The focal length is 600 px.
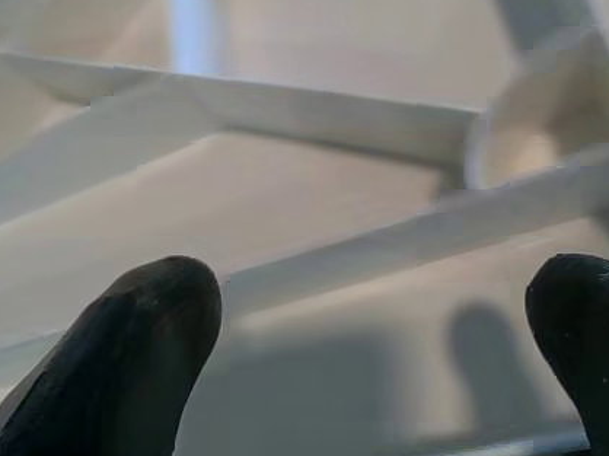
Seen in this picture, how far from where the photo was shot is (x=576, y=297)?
86mm

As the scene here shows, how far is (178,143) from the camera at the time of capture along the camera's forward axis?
181 mm

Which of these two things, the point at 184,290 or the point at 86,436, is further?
the point at 184,290

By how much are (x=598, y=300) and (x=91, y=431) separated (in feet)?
0.219

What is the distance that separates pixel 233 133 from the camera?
173 mm

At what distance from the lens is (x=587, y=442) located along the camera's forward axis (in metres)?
0.090

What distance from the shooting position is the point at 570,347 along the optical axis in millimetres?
90

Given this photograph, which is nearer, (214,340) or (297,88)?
(214,340)

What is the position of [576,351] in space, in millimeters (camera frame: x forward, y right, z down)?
(88, 41, 19)

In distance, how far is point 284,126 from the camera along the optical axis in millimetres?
161

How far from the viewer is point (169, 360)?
0.278 feet

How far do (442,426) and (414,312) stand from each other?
0.025m

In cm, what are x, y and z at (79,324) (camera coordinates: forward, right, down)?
(7.8, -2.9, 1.3)

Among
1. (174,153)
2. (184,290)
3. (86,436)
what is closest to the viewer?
(86,436)

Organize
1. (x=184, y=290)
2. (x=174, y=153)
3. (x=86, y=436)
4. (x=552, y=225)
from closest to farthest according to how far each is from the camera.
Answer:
(x=86, y=436) → (x=184, y=290) → (x=552, y=225) → (x=174, y=153)

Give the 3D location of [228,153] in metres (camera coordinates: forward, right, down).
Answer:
(0.173, -0.022, -0.022)

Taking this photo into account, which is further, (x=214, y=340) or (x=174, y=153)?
(x=174, y=153)

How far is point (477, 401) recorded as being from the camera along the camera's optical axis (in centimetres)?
11.2

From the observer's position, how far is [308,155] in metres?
0.160

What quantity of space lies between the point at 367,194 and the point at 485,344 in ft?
0.160

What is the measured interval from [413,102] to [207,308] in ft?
0.228

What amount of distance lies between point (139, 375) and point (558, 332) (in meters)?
0.065

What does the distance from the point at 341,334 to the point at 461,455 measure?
1.54 inches
